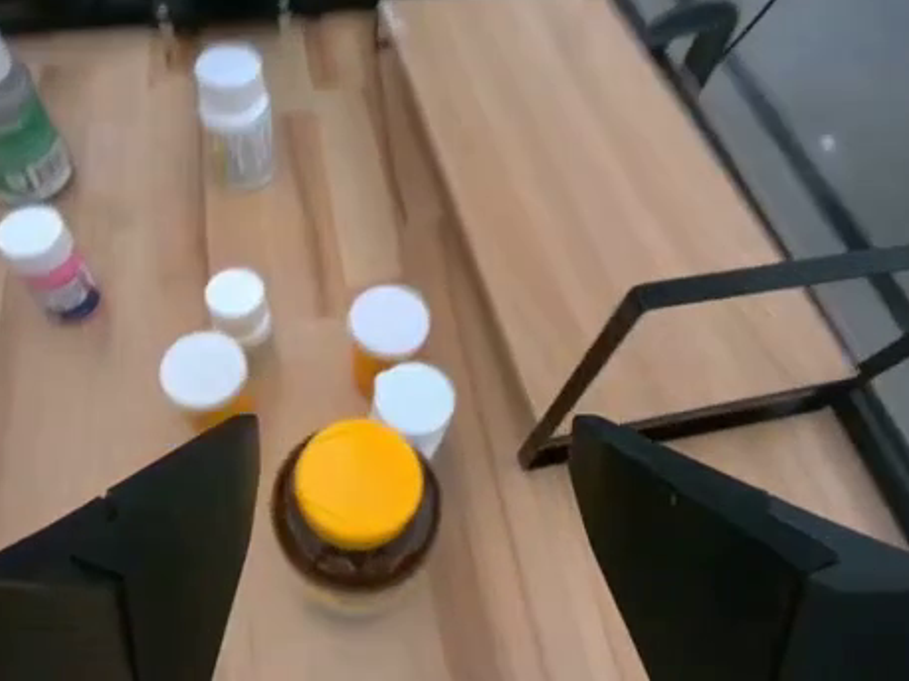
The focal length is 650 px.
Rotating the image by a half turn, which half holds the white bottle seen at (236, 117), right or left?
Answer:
right
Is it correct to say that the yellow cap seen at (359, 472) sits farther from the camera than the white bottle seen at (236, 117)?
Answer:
no
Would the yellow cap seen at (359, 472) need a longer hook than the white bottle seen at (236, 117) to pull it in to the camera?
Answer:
no
